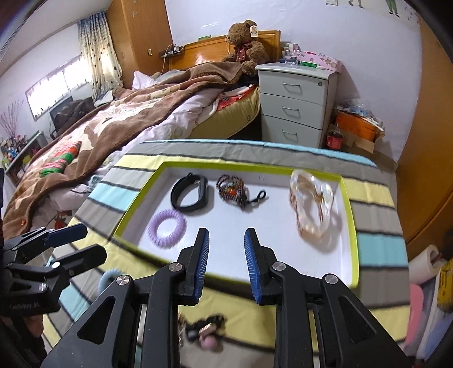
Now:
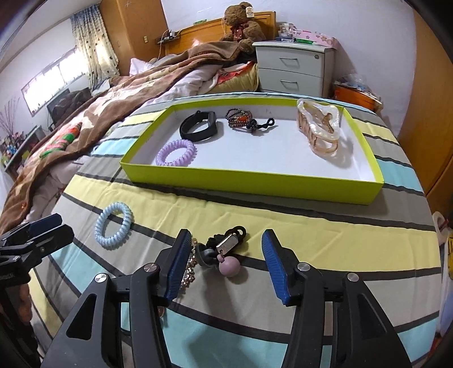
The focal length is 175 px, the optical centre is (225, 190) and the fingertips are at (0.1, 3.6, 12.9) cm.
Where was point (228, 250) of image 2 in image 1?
[208, 333]
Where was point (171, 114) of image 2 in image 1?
[163, 170]
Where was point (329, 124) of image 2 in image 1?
[320, 206]
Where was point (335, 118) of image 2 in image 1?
[327, 202]
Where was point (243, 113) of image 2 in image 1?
[235, 183]
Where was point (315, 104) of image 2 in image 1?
[311, 176]
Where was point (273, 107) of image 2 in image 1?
[266, 175]
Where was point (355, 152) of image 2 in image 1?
[343, 231]
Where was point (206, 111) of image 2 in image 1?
[198, 174]
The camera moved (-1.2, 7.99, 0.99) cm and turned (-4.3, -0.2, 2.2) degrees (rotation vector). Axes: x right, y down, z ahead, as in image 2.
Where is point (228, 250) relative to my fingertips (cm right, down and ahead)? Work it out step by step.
In image 1: (208, 333)
Lens distortion: too large to triangulate
Depth ~ 11.9 cm
Right of the camera ~ 0.2 cm
Down from the camera ~ 4.3 cm
From the fingertips = (right, down, depth) - fingertips = (0.2, 4.3, 11.9) - (0.1, 3.6, 12.9) = (0.1, 0.7, -1.0) cm
Would the fingertips close on that exact spot? yes
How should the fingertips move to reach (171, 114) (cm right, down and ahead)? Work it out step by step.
In image 1: (163, 170)
Lens distortion: too large to triangulate
Depth ~ 26.2 cm
Right of the camera ~ -9.0 cm
Down from the camera ~ -12.7 cm
From the fingertips = (right, down, depth) - fingertips = (-9.0, -12.7, 26.2) - (0.1, 3.6, 12.9) = (-9.1, -16.3, 13.3) cm
Would the fingertips close on that exact spot? no
